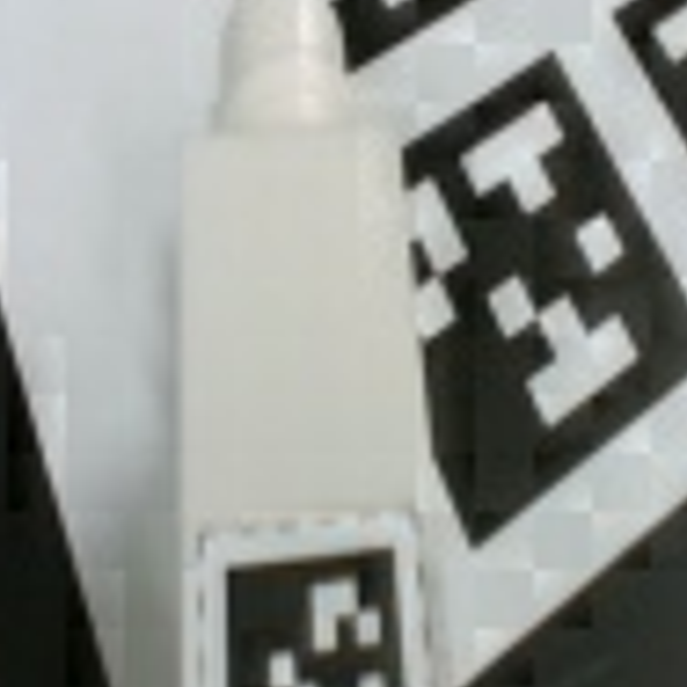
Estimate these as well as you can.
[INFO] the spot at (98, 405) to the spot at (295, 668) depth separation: 54 mm.
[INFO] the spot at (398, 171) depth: 158 mm.
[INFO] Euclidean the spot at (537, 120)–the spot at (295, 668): 99 mm.
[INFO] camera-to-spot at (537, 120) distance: 208 mm.
